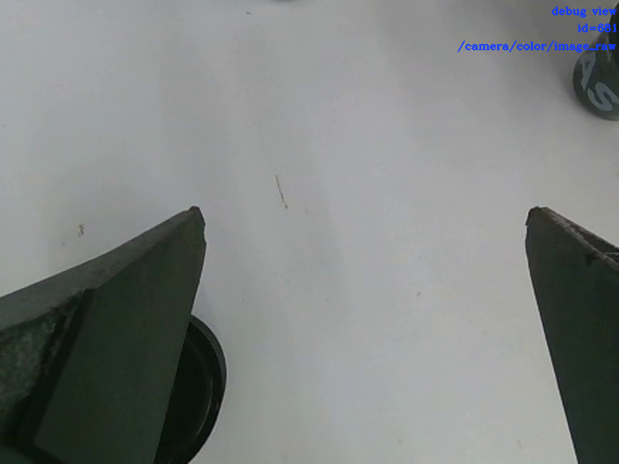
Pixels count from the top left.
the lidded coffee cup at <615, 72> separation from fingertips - 11.8 inches.
